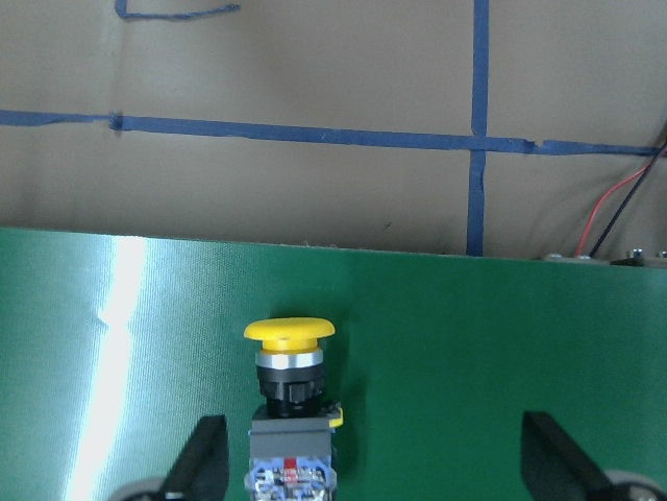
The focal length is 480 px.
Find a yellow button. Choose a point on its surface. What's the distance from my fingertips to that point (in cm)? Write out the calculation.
Where the fingertips would meet: pixel (371, 425), depth: about 16.0 cm
Yellow button: pixel (291, 332), depth: about 20.9 cm
Ahead = object depth - fingertip depth = 20.9 - 16.0 = 4.9 cm
Right of the fingertips: about -3.1 cm
Down from the fingertips: about -2.2 cm
Distance = sqrt(ahead^2 + right^2 + down^2) = sqrt(4.9^2 + (-3.1)^2 + (-2.2)^2) = 6.2 cm
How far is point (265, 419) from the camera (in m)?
0.205
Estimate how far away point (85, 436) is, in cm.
22.3
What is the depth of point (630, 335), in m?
0.228
